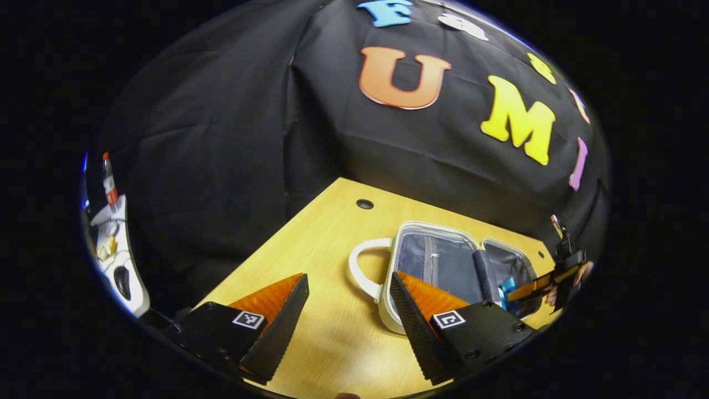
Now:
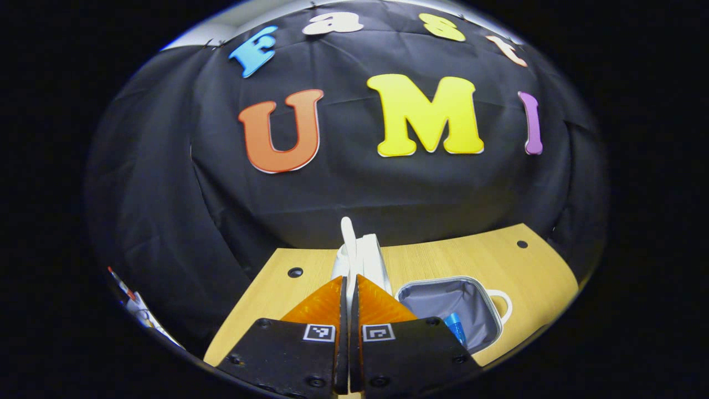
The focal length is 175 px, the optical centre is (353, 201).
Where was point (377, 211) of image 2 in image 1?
[459, 174]
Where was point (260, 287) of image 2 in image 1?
[319, 208]
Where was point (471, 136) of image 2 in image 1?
[543, 150]
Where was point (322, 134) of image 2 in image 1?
[441, 93]
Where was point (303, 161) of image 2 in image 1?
[416, 105]
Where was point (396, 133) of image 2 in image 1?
[498, 120]
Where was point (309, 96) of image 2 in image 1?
[438, 63]
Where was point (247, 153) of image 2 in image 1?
[360, 78]
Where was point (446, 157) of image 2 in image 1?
[523, 155]
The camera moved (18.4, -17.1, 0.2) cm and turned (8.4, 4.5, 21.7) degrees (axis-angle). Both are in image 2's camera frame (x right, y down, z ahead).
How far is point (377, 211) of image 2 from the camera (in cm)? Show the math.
Same point in image 1: (459, 174)
Lens distortion: too large to triangulate
Depth by eye ≈ 52.5 cm
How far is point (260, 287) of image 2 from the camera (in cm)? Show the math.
Same point in image 1: (319, 208)
Lens distortion: too large to triangulate
Depth by eye ≈ 40.2 cm
